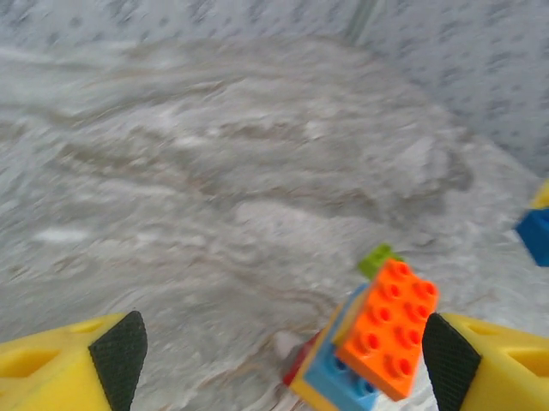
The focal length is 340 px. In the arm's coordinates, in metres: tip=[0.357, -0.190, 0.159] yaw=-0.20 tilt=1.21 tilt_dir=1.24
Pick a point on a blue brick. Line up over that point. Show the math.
Blue brick: at (533, 229)
Spot straight below the gripper: below the picture
Error right in the picture: about 0.168 m
Error up in the picture: about 0.091 m
Picture right, in the arm's axes = (cos(yaw), sin(yaw)) = (cos(-0.20), sin(-0.20)) = (0.980, -0.199)
Picture up, in the arm's axes = (-sin(yaw), cos(yaw)) = (0.199, 0.980)
Move = error right * picture right + error up * picture up = 0.168 * (0.980, -0.199) + 0.091 * (0.199, 0.980) = (0.183, 0.056) m
New position = tip + move = (0.357, -0.190) + (0.183, 0.056) = (0.540, -0.134) m
Length of the move = sqrt(0.183^2 + 0.056^2) = 0.191 m
Lined up to begin with (within 0.02 m)? 0.191 >= 0.02, so no
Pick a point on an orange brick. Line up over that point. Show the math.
Orange brick: at (380, 347)
Spot straight below the gripper: below the picture
Error right in the picture: about 0.056 m
Error up in the picture: about 0.014 m
Picture right, in the arm's axes = (cos(yaw), sin(yaw)) = (cos(-0.20), sin(-0.20)) = (0.980, -0.199)
Picture up, in the arm's axes = (-sin(yaw), cos(yaw)) = (0.199, 0.980)
Move = error right * picture right + error up * picture up = 0.056 * (0.980, -0.199) + 0.014 * (0.199, 0.980) = (0.058, 0.003) m
New position = tip + move = (0.357, -0.190) + (0.058, 0.003) = (0.415, -0.187) m
Length of the move = sqrt(0.058^2 + 0.003^2) = 0.058 m
Lined up to begin with (within 0.02 m)? 0.058 >= 0.02, so no
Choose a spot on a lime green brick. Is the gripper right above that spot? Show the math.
Lime green brick: at (372, 263)
Spot straight below the gripper: below the picture
Error right in the picture: about 0.126 m
Error up in the picture: about 0.128 m
Picture right, in the arm's axes = (cos(yaw), sin(yaw)) = (cos(-0.20), sin(-0.20)) = (0.980, -0.199)
Picture up, in the arm's axes = (-sin(yaw), cos(yaw)) = (0.199, 0.980)
Move = error right * picture right + error up * picture up = 0.126 * (0.980, -0.199) + 0.128 * (0.199, 0.980) = (0.149, 0.100) m
New position = tip + move = (0.357, -0.190) + (0.149, 0.100) = (0.506, -0.090) m
Length of the move = sqrt(0.149^2 + 0.100^2) = 0.179 m
Lined up (within 0.02 m)? 0.179 >= 0.02, so no
